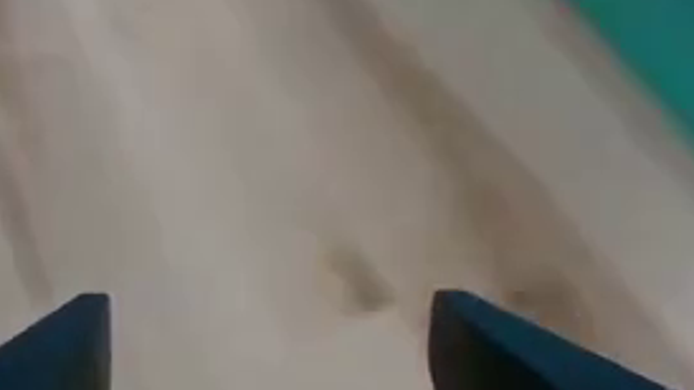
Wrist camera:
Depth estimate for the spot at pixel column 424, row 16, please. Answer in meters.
The spot at pixel column 424, row 16 sits about 0.277 m away.
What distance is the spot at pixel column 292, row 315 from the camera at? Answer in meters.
I'd say 0.224 m.
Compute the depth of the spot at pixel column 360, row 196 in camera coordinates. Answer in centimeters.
Roughly 24.3 cm from the viewpoint.
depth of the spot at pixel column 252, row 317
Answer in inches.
8.8 in from the camera.
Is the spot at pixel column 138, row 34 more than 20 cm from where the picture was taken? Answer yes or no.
yes
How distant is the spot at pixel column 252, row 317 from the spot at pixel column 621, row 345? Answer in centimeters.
About 9.6 cm.
